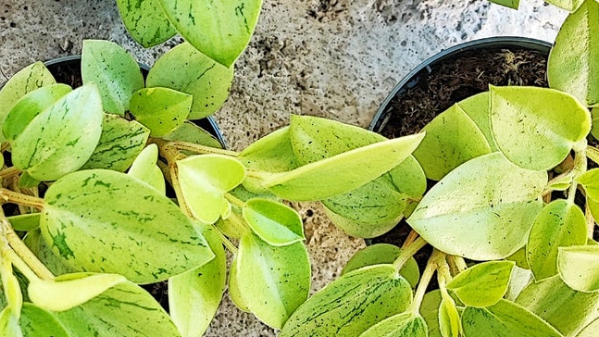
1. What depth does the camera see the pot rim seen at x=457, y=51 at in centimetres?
52.3 cm from the camera.
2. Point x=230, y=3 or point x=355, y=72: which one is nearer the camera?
Going with point x=230, y=3.
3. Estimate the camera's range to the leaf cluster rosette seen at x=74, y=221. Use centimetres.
Approximately 38.3 cm.
